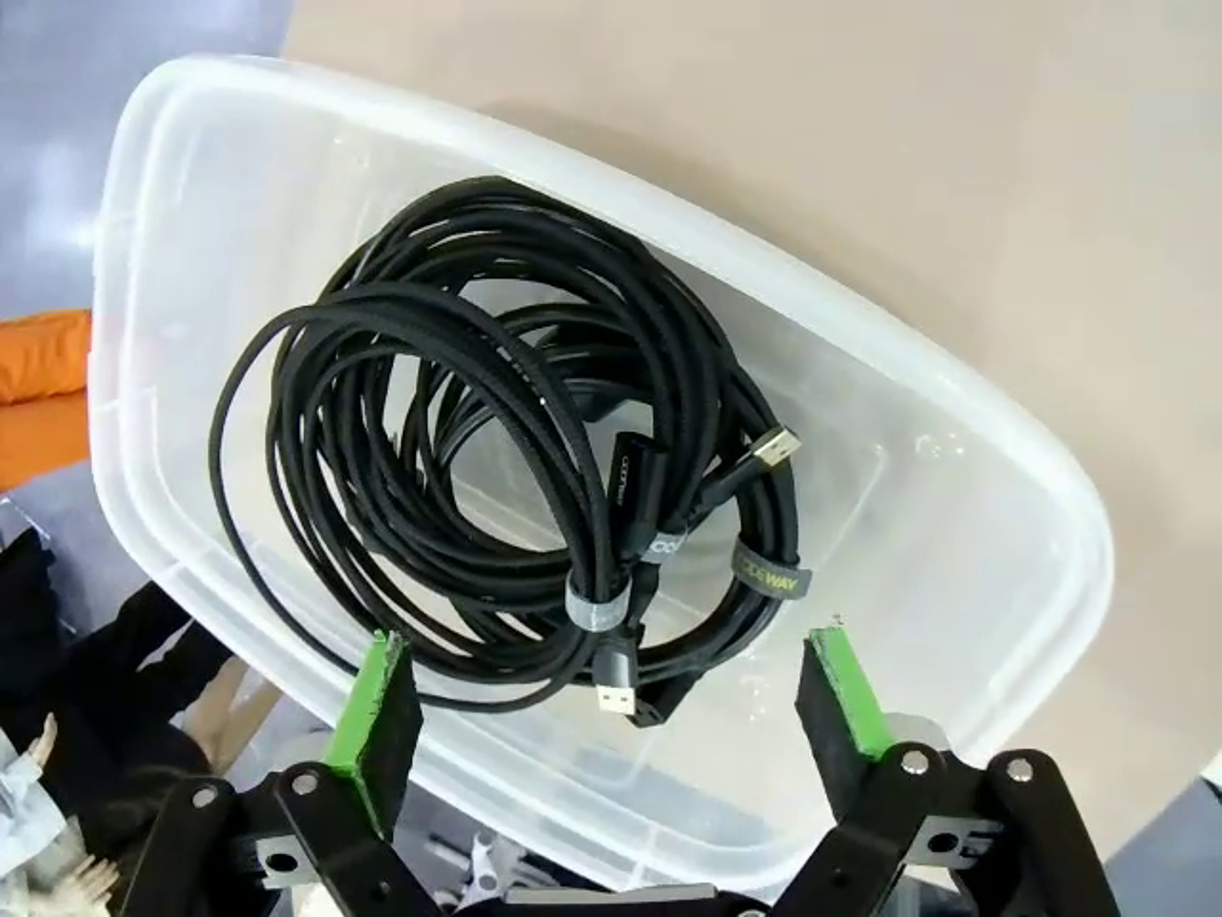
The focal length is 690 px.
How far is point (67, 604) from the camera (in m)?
2.376
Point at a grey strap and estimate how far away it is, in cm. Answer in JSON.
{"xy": [778, 581], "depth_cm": 23.1}
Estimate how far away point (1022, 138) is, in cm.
19.5
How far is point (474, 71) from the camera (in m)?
0.245
